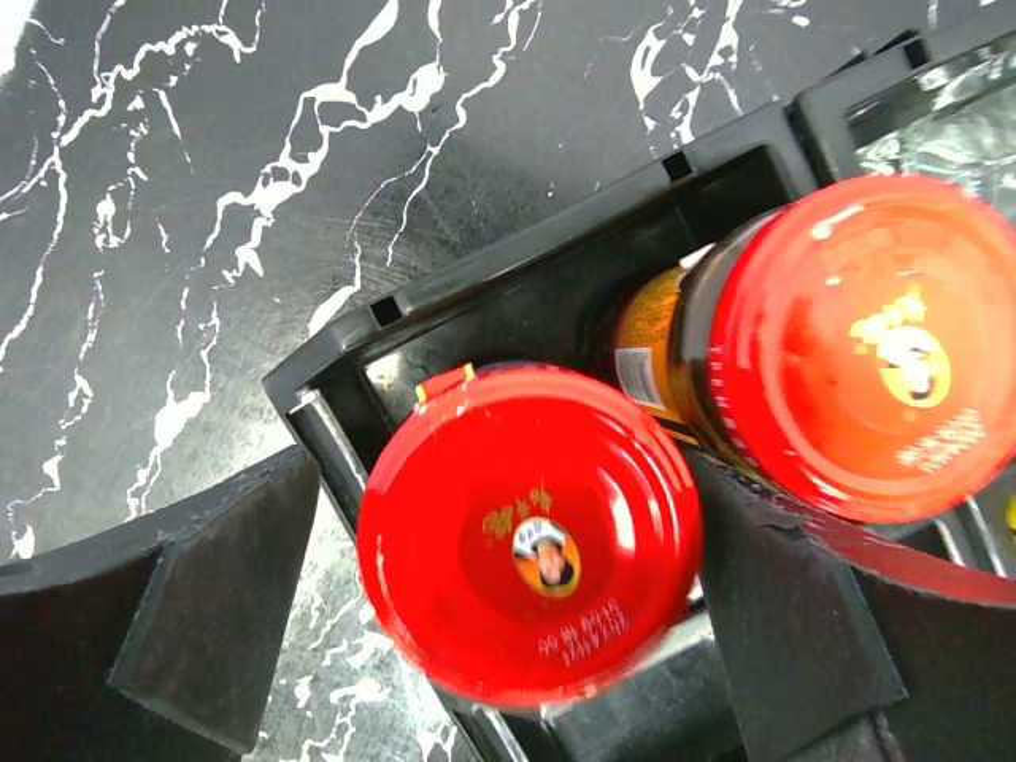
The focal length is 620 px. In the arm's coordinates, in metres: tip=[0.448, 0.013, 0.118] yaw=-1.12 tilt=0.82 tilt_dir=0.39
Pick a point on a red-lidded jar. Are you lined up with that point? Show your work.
Red-lidded jar: pixel (531, 527)
Spot straight below the gripper: (502, 467)
Gap right in the picture ≈ 0.003 m
Gap up in the picture ≈ -0.005 m
Picture right, in the arm's axes = (cos(yaw), sin(yaw)) = (cos(-1.12), sin(-1.12)) = (0.436, -0.900)
Picture up, in the arm's axes = (-sin(yaw), cos(yaw)) = (0.900, 0.436)
Move = gap right × picture right + gap up × picture up = 0.003 × (0.436, -0.900) + (-0.005) × (0.900, 0.436) = (-0.003, -0.005) m
Goal = tip + move = (0.448, 0.013) + (-0.003, -0.005) = (0.445, 0.008) m
Distance to move = √((-0.003)² + (-0.005)²) = 0.006 m
Lined up (within 0.02 m)? 0.006 < 0.02, so yes
